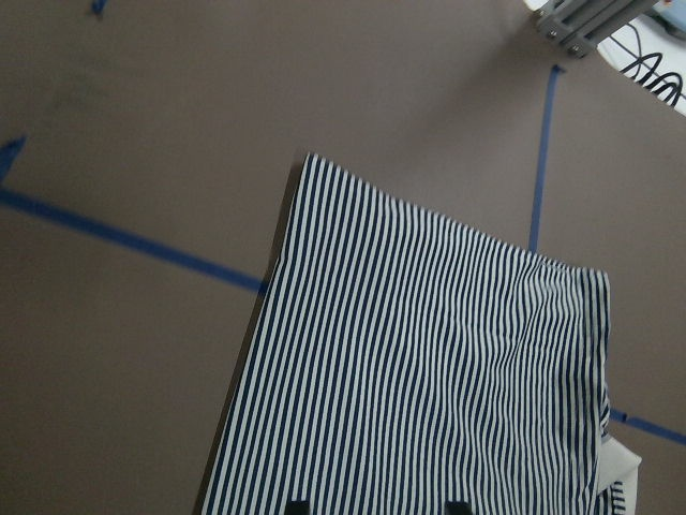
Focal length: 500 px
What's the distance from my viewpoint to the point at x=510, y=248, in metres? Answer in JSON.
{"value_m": 0.448}
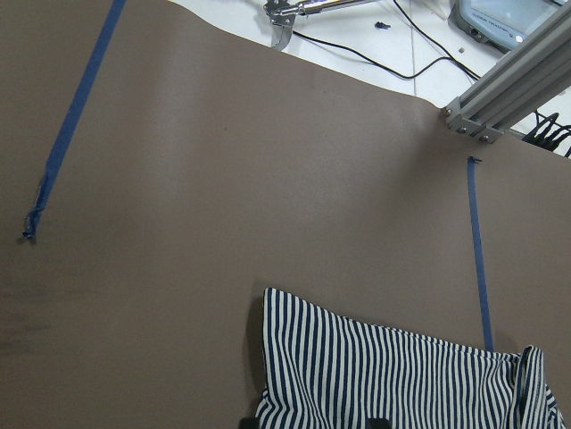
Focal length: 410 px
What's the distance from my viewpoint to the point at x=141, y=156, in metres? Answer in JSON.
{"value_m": 0.341}
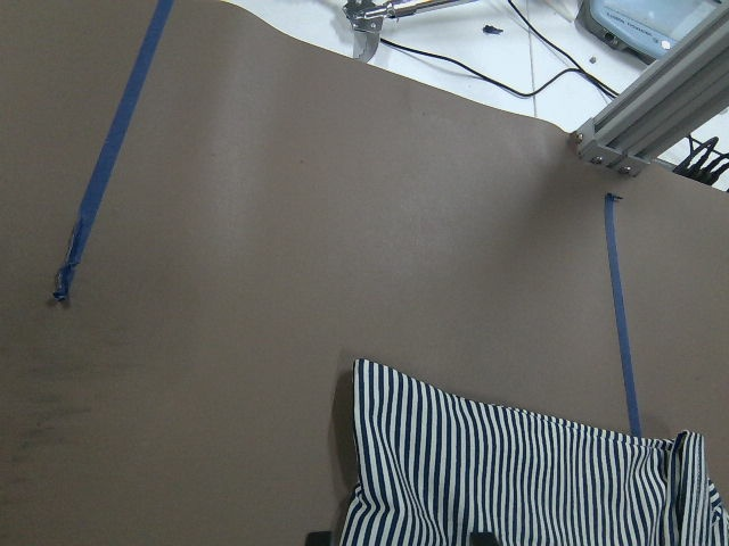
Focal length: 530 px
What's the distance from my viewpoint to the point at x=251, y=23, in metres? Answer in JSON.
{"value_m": 0.419}
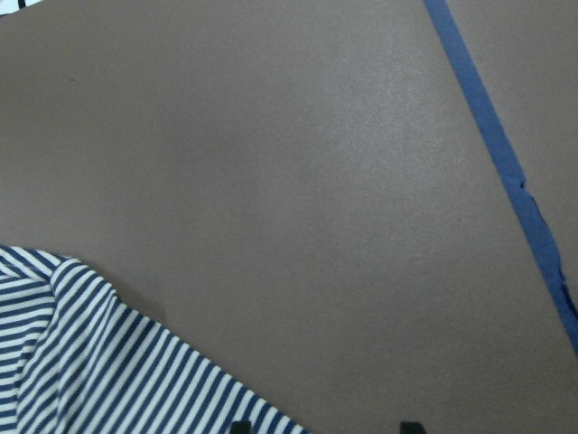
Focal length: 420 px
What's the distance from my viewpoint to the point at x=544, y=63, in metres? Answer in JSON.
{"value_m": 0.198}
